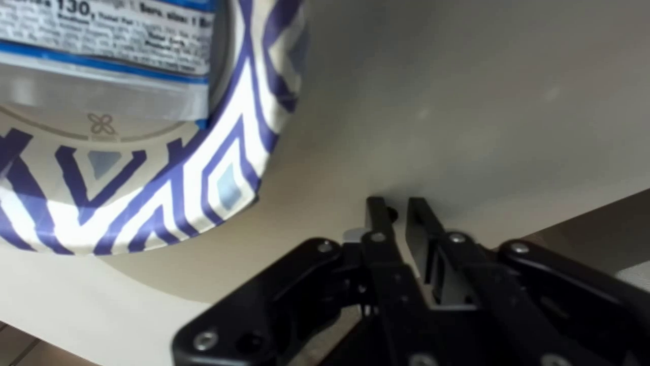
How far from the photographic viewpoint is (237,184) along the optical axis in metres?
0.117

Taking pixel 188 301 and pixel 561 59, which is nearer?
pixel 561 59

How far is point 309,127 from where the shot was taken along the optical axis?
0.484 feet

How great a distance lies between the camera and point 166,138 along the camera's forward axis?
14.0 centimetres

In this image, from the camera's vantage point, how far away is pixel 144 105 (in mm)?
112

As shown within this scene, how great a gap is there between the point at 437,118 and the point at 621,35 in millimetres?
67

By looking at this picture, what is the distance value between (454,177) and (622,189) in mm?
83

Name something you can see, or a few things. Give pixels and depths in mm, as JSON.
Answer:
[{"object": "wrapped bar", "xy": [106, 46], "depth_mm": 99}]

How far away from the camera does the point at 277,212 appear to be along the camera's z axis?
17.4 centimetres

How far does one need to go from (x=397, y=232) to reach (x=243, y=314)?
4.34 inches

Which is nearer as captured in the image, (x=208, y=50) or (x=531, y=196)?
(x=208, y=50)

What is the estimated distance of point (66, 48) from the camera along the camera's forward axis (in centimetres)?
9.5

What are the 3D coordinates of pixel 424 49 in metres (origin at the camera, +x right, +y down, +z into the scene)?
(0.034, -0.048, 0.131)

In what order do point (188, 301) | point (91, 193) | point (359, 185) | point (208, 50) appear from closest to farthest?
1. point (208, 50)
2. point (91, 193)
3. point (359, 185)
4. point (188, 301)

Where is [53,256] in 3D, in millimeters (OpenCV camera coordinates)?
(-135, 35, 183)

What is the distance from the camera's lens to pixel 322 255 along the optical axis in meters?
0.115

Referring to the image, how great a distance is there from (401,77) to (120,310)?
0.653 ft

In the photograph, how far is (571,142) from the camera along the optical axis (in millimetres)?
158
